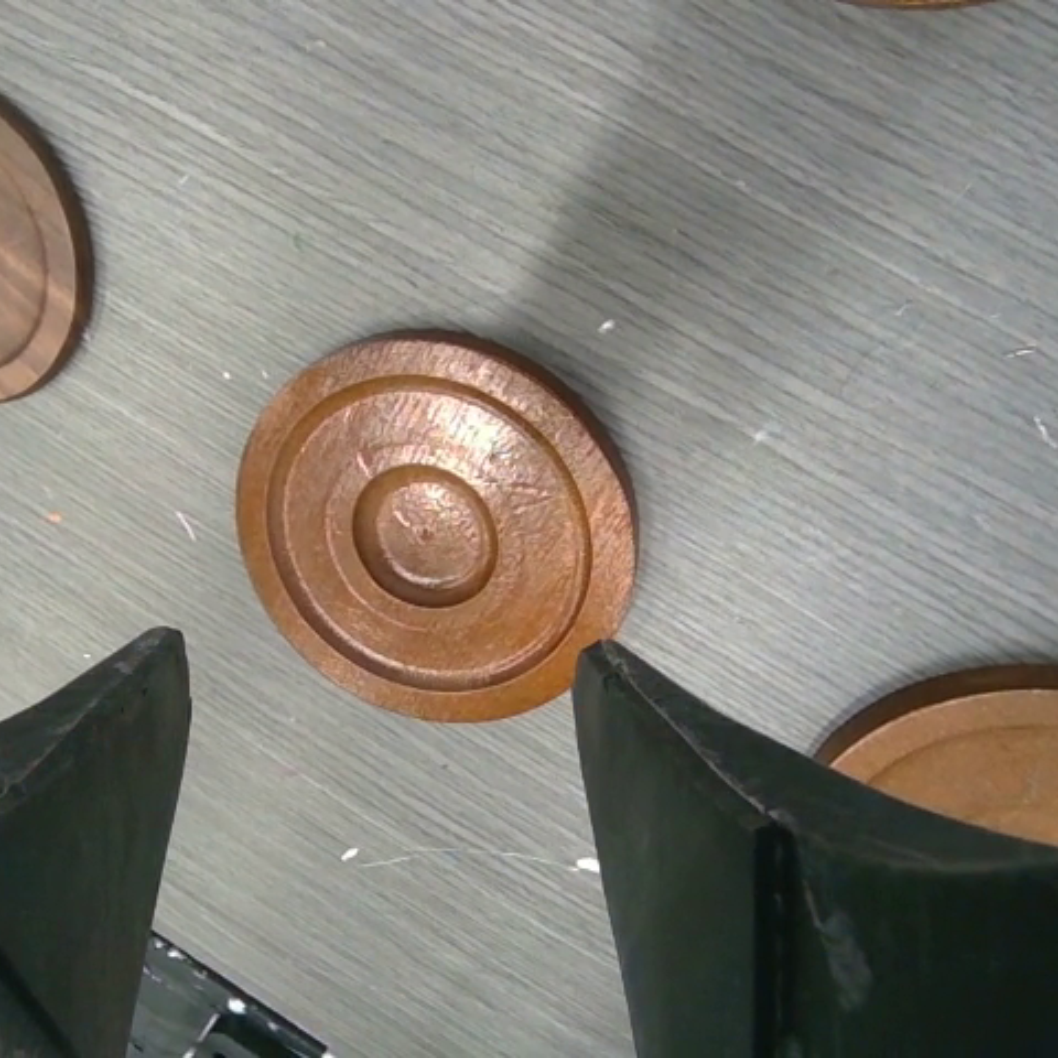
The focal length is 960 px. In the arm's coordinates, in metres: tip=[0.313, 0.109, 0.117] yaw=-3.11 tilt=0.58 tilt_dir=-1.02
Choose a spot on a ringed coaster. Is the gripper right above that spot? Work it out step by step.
Ringed coaster: pixel (435, 525)
Where the gripper would land: (508, 472)
Error right in the image ~ -0.020 m
Error up in the image ~ -0.018 m
Image right, in the arm's axes = (cos(yaw), sin(yaw)) = (cos(-3.11), sin(-3.11)) = (-1.000, -0.032)
Image up, in the arm's axes = (-sin(yaw), cos(yaw)) = (0.032, -1.000)
Move = error right * image right + error up * image up = -0.020 * (-1.000, -0.032) + (-0.018) * (0.032, -1.000) = (0.019, 0.019) m
Goal = tip + move = (0.313, 0.109) + (0.019, 0.019) = (0.332, 0.128) m
Length of the move = sqrt(0.019**2 + 0.019**2) = 0.027 m
Lined up (within 0.02 m)? 0.027 >= 0.02, so no
